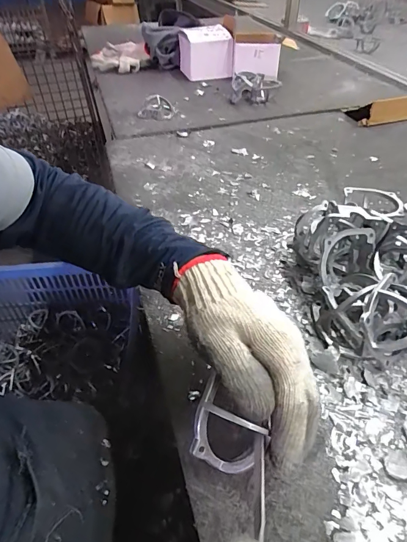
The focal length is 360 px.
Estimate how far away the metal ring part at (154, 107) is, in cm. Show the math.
Edges: (137, 113), (175, 113)
Physical size ~ 9.2 cm
Size in pixels = 175 - 137 = 38 px
Depth = focal length * physical size / size in pixels = 360 * 9.2 / 38 = 87.2 cm
